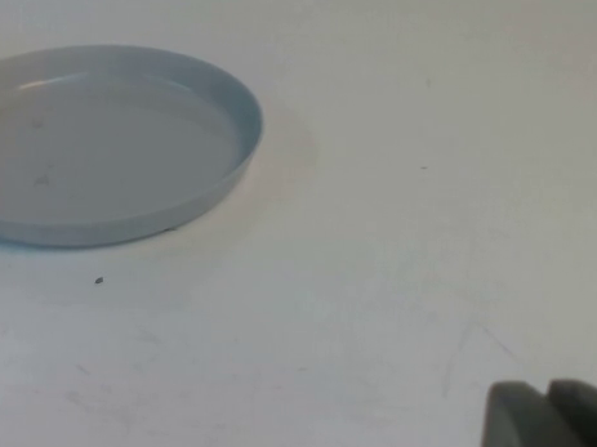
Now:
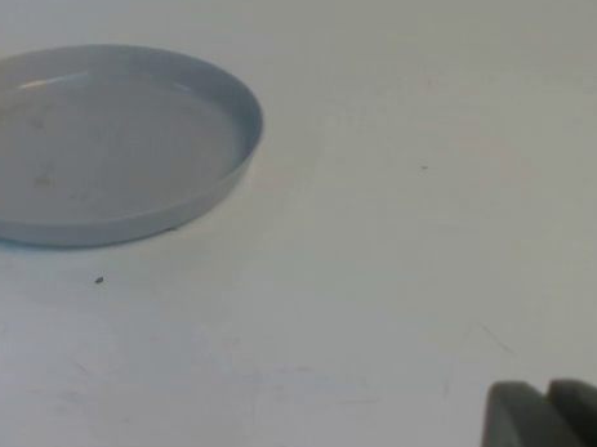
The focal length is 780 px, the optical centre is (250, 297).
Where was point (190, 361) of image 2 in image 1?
[190, 361]
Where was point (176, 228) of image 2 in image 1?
[175, 229]
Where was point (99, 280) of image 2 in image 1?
[99, 280]
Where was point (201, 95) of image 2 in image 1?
[201, 96]
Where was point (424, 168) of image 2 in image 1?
[423, 168]
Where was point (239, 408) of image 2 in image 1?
[239, 409]
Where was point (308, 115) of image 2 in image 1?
[308, 115]
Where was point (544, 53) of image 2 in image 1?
[543, 53]
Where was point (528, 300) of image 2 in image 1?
[527, 301]
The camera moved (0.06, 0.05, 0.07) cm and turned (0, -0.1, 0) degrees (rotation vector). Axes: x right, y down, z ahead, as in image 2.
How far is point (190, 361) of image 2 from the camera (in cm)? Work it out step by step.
Match in image 1: (190, 361)
Lens distortion: small
With the camera's turn undone = (190, 361) rotated by (0, 0.1, 0) degrees = (191, 361)
Parallax in x = 191 − 190 = 1 px, too small to triangulate
Depth by eye ≈ 32.3 cm
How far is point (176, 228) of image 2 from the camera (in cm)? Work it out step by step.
Match in image 1: (175, 229)
Lens distortion: small
With the camera's turn undone = (175, 229) rotated by (0, 0.1, 0) degrees = (176, 229)
Parallax in y = 229 − 228 = 1 px, too small to triangulate
Depth by eye ≈ 39.2 cm
